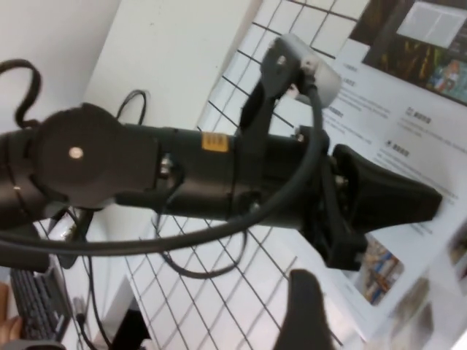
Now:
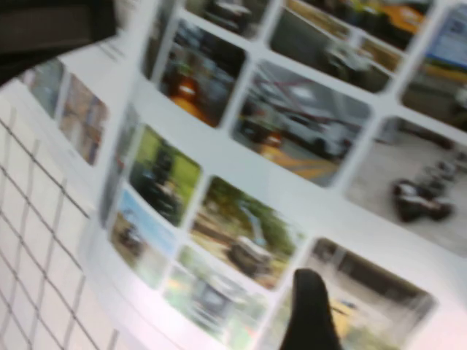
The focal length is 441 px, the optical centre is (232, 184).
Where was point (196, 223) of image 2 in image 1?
out of view
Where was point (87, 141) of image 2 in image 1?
[371, 284]
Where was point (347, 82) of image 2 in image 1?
out of view
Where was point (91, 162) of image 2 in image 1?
[370, 301]
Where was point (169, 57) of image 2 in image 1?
out of view
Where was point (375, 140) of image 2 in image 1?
out of view
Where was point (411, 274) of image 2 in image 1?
out of view
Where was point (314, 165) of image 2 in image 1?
out of view
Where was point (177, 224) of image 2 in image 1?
out of view
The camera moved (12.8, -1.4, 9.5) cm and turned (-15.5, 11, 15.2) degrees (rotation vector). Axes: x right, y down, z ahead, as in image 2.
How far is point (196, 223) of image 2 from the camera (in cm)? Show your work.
In image 1: out of view, so can't triangulate
Depth by eye ~ 15.9 cm
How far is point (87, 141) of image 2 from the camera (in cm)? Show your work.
In image 1: (371, 284)
Lens distortion: small
With the camera's turn undone = (371, 284) rotated by (15.5, -11, -15.2) degrees = (286, 136)
Disparity in x = 286 - 87 = 199 px
Pixels from centre = 286 - 232 = 54 px
Depth = (focal length * move right - pixels from centre * move ahead) / disparity = (441 * 12.8 - 54 * 9.5) / 199 = (5644.8 - 513) / 199 = 5131.8 / 199 = 25.8 cm
